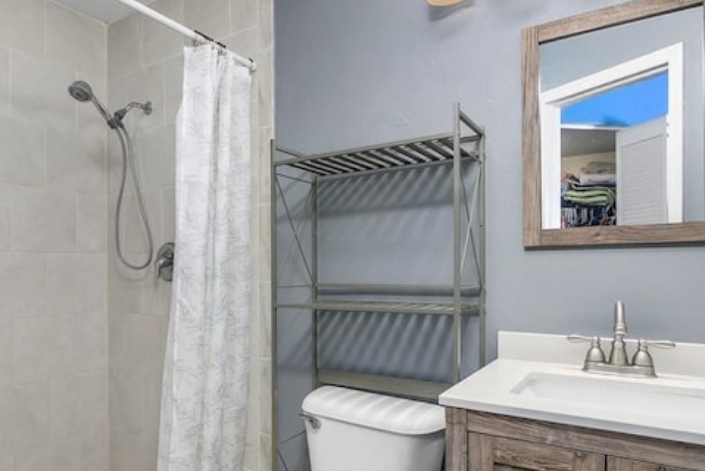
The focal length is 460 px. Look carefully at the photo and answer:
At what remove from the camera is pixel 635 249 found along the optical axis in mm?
1282

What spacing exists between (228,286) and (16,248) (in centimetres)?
105

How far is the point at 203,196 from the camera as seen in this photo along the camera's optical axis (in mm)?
1565

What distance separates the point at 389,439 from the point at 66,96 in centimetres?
211

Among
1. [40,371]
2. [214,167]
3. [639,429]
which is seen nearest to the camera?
[639,429]

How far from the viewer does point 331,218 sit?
5.86 ft

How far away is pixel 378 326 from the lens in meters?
1.65

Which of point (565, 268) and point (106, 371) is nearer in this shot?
point (565, 268)

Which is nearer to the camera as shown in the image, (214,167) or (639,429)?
(639,429)

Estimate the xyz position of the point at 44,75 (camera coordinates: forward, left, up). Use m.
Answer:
(2.13, 1.41, 0.73)

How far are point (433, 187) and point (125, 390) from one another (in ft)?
5.86

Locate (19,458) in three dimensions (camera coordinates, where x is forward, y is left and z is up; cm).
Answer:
(190, 143, -96)

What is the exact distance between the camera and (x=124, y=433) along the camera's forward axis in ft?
7.22

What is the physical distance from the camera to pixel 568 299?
53.3 inches

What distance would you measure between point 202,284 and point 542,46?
4.23 feet

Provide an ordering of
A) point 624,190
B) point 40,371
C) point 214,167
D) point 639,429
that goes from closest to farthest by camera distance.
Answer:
point 639,429
point 624,190
point 214,167
point 40,371

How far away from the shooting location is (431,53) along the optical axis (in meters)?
1.60

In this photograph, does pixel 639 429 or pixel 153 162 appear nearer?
pixel 639 429

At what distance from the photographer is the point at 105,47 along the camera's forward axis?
2399 mm

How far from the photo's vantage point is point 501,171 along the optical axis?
4.83 feet

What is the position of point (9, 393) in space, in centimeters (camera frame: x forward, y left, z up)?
(189, 146, -67)

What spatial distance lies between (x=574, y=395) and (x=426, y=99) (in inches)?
40.0

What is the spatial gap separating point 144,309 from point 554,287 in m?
1.79
